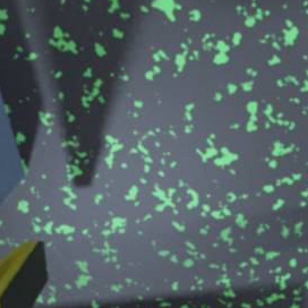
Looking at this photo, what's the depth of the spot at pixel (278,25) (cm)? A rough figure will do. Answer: The spot at pixel (278,25) sits about 12 cm away.
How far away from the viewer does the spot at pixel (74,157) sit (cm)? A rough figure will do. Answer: 14 cm or so.
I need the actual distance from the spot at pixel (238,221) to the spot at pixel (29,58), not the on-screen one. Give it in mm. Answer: Looks like 72 mm.
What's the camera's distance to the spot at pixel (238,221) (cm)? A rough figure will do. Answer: Depth: 14 cm.
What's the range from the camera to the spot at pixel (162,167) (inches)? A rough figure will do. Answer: Looks like 5 in.
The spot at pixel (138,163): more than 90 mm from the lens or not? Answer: yes
